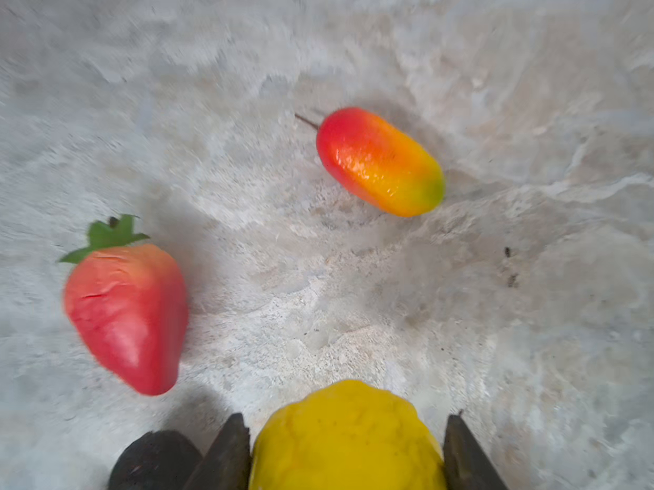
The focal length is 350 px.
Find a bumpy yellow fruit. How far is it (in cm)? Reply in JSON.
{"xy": [345, 452], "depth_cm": 7.8}
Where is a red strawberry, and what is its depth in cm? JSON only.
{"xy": [124, 290], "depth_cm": 17.5}
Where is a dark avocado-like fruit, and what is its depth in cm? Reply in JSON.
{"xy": [156, 465], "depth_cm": 17.8}
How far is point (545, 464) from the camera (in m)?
0.226
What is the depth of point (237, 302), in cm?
22.3
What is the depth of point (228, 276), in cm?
22.4
